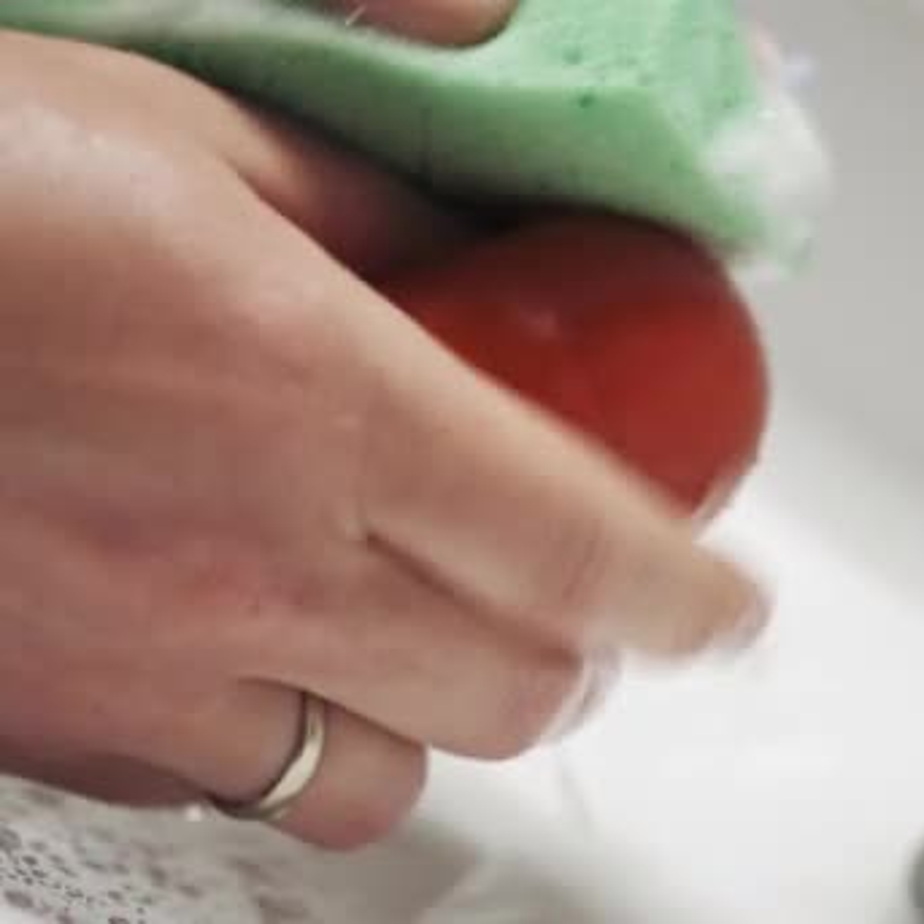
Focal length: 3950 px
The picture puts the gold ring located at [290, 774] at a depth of 55 cm.
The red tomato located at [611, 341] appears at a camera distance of 53 cm.
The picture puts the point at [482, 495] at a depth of 51 cm.
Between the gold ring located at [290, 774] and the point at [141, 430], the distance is 8 cm.
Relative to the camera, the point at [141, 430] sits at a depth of 49 cm.
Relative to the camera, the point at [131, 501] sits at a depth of 50 cm.
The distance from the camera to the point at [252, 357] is 49 cm.
